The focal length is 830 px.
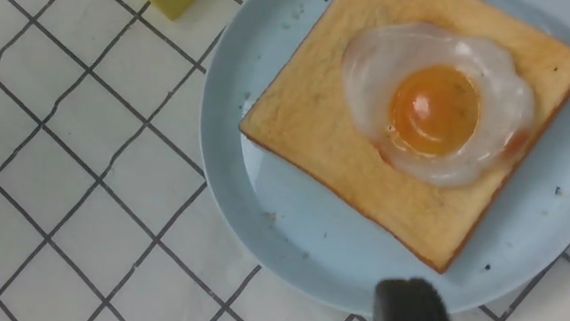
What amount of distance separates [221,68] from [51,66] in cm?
10.4

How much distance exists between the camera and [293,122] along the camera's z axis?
0.397m

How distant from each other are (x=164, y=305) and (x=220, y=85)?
11.3cm

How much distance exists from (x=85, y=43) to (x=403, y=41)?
17.8 cm

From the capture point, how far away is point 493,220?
15.05 inches

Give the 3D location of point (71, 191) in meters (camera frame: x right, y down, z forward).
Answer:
(-0.112, 0.016, 0.431)

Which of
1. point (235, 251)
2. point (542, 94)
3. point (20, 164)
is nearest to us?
point (542, 94)

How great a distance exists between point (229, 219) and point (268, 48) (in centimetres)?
9.4

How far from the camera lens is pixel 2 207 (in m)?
0.437

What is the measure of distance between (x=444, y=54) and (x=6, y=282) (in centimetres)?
24.8

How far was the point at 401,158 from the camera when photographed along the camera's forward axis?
1.237 ft

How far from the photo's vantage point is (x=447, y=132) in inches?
14.59

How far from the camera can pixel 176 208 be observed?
41.6 cm

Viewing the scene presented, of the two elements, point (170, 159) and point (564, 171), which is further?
point (170, 159)

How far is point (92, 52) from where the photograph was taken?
1.473ft

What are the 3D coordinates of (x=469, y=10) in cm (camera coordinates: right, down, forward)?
(8.3, -6.8, 38.1)

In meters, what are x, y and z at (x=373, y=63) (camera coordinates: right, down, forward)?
(0.041, -0.045, 0.386)

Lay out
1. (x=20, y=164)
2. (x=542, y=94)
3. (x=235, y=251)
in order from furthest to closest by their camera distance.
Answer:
1. (x=20, y=164)
2. (x=235, y=251)
3. (x=542, y=94)

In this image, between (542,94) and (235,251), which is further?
(235,251)

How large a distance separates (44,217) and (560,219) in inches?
9.96

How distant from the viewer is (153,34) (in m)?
0.444

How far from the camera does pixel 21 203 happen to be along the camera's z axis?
0.435 meters

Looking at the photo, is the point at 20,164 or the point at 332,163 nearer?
the point at 332,163
